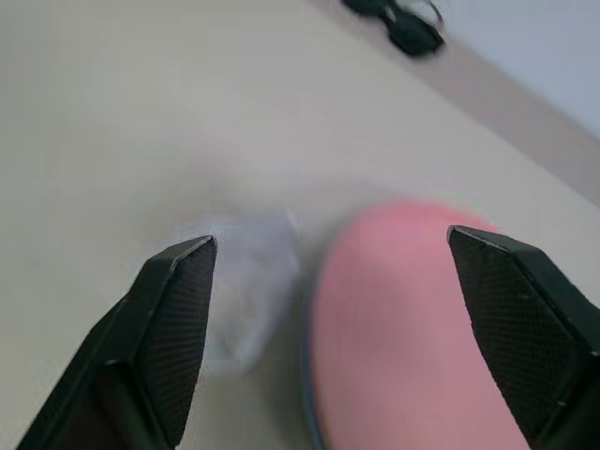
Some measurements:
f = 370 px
closer to viewer the spot at pixel (208,242) vs the spot at pixel (126,386): the spot at pixel (126,386)
the spot at pixel (502,375) camera range: 7.5 cm
range to the spot at pixel (161,368): 6.4 cm
camera proximity the spot at pixel (268,195) vs the spot at pixel (513,284): the spot at pixel (513,284)
the spot at pixel (169,412) distance from viewpoint: 6.7 cm
straight-line distance the spot at pixel (126,386) to the spot at pixel (169,412): 1.3 cm
